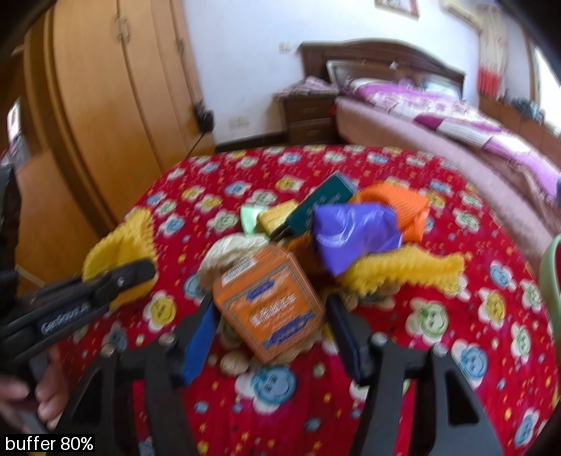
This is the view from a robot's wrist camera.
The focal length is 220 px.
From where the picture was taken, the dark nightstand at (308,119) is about 1483 mm away.
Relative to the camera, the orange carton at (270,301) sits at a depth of 102 mm.
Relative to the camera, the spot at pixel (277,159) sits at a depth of 345 mm.
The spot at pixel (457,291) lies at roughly 128 mm from the camera.
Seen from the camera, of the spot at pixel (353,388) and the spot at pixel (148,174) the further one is the spot at pixel (148,174).
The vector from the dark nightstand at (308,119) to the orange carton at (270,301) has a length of 1703 mm.
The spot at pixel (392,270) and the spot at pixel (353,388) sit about 76 mm from each other.
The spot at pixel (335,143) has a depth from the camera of 1613 mm.
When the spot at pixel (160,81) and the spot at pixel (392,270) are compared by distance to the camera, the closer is the spot at pixel (392,270).
